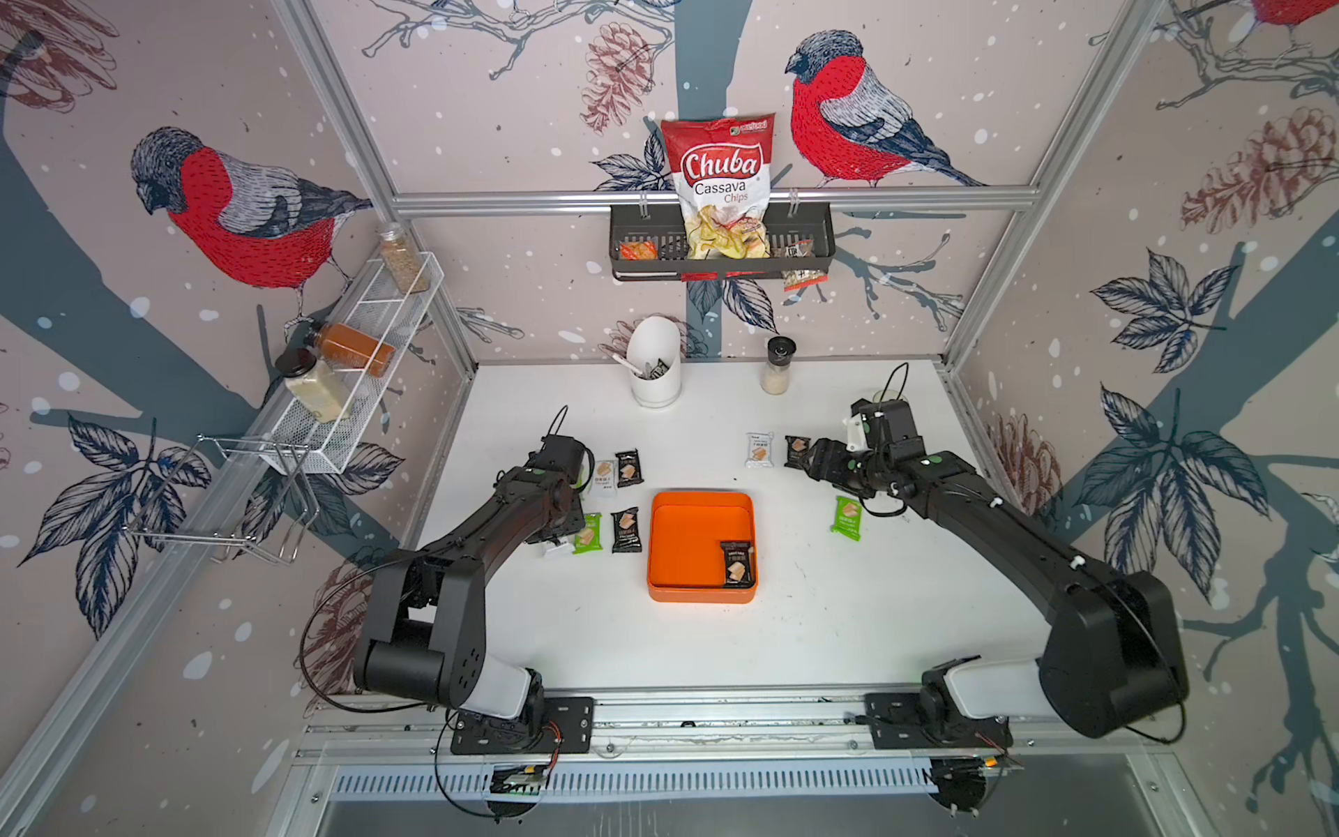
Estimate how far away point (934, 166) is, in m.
0.934
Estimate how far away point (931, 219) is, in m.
1.015
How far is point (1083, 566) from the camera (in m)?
0.462
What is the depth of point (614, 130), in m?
0.883
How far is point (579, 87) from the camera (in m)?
0.832
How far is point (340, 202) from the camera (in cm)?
84.2
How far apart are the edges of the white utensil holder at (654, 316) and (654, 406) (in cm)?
19.6
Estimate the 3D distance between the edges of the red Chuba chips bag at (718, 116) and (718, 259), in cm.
22.0
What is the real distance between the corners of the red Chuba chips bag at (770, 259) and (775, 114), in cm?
22.5
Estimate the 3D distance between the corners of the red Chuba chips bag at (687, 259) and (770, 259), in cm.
14.6
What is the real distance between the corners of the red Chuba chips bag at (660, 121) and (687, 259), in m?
0.218
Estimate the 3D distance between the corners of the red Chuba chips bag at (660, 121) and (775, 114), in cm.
18.3
